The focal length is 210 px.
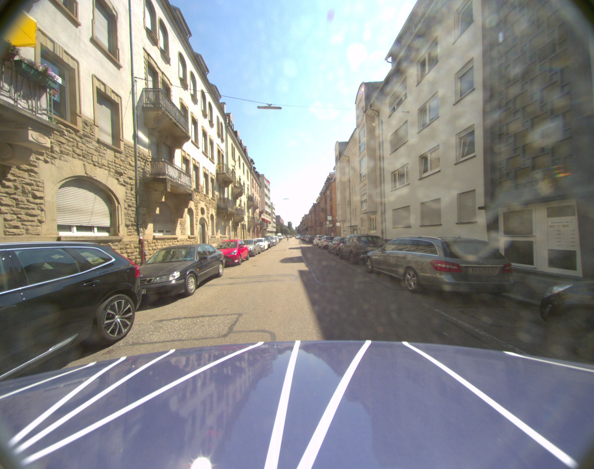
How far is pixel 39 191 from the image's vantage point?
5.88 metres

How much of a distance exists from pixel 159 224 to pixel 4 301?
427 inches

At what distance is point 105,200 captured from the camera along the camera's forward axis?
27.2 feet

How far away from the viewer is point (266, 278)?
828 centimetres

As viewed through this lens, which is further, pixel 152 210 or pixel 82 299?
pixel 152 210

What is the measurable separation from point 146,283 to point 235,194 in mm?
23450

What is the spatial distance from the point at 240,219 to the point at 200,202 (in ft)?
34.1

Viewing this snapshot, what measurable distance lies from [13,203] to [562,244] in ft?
49.3

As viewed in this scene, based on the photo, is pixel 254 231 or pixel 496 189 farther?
pixel 254 231

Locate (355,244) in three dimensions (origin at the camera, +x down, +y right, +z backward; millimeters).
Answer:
(398, 2884, -10538)

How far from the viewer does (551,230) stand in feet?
20.9

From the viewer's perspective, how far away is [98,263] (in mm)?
3379

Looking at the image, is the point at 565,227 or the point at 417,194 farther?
the point at 417,194

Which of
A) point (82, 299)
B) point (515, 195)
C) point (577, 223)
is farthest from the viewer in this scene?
point (515, 195)

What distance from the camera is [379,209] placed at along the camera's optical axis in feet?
59.2

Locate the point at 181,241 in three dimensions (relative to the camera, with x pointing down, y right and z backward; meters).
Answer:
(0.33, -7.57, -13.49)

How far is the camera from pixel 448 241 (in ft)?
34.1

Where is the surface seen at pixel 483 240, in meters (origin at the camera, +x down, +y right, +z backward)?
(0.14, 7.56, -8.51)

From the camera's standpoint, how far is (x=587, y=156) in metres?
5.36

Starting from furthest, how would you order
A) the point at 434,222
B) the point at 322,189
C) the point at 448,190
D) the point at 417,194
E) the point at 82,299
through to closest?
1. the point at 322,189
2. the point at 417,194
3. the point at 434,222
4. the point at 448,190
5. the point at 82,299

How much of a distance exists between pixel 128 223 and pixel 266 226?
5392 centimetres

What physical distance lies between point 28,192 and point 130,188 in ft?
12.5

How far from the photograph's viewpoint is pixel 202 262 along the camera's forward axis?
6.55 meters
